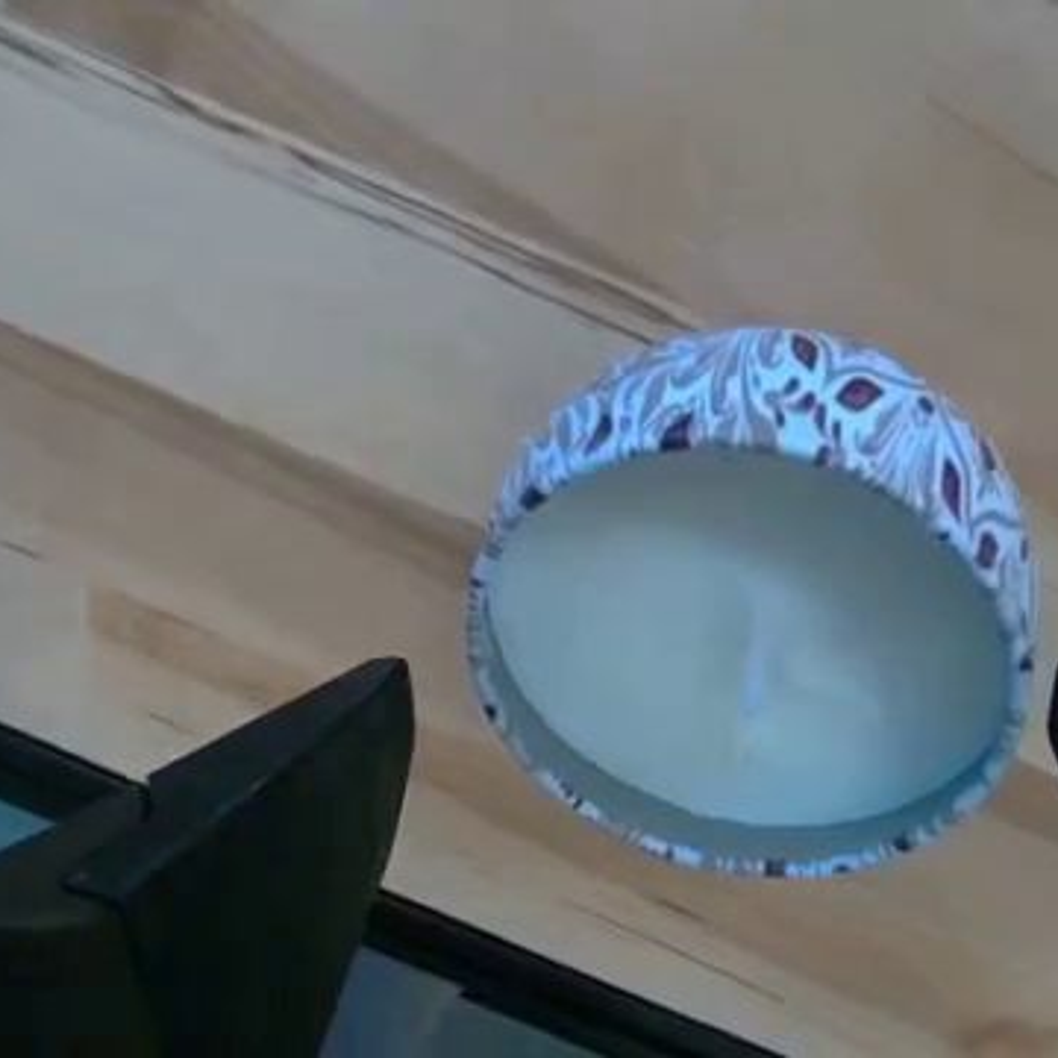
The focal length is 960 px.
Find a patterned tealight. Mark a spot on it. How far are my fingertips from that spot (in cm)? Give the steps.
Where the fingertips would meet: pixel (754, 696), depth ~ 10.9 cm
Patterned tealight: pixel (750, 677), depth ~ 11.0 cm
Ahead = object depth - fingertip depth = 11.0 - 10.9 = 0.1 cm
Right of the fingertips ~ 0.0 cm
Down from the fingertips ~ -0.2 cm
Straight-line distance = sqrt(ahead**2 + right**2 + down**2) = sqrt(0.1**2 + 0.0**2 + (-0.2)**2) = 0.2 cm
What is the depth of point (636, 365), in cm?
10.1
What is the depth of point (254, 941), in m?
0.072
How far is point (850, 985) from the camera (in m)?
0.180
